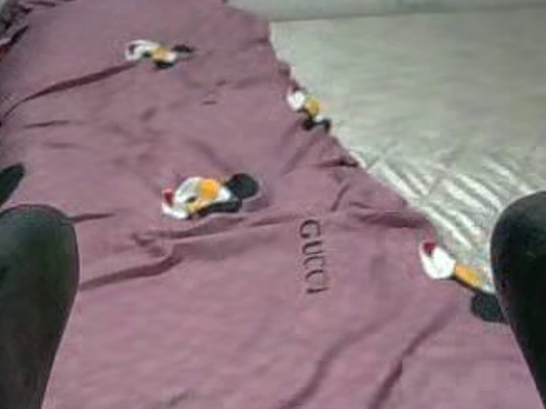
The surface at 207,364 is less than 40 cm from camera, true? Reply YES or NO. NO.
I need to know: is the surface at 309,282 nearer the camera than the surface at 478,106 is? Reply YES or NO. YES.
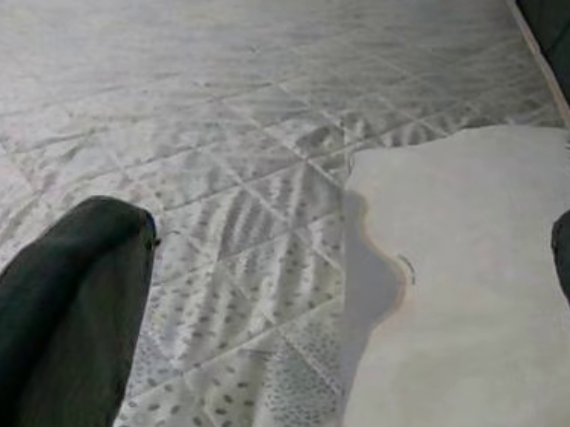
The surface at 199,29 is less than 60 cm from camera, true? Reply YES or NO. NO.
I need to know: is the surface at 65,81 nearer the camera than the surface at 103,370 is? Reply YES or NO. NO.
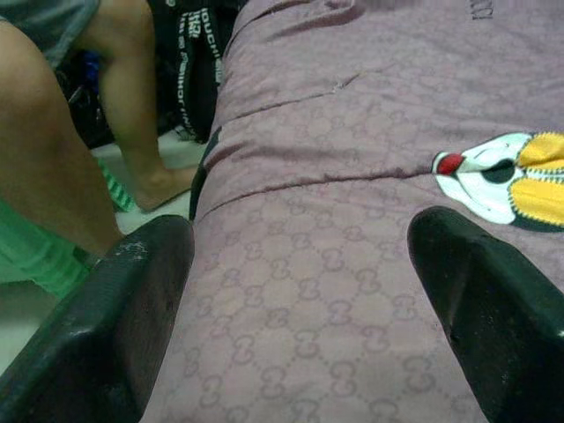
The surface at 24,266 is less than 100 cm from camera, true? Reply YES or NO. YES.
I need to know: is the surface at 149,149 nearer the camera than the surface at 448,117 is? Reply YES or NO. NO.
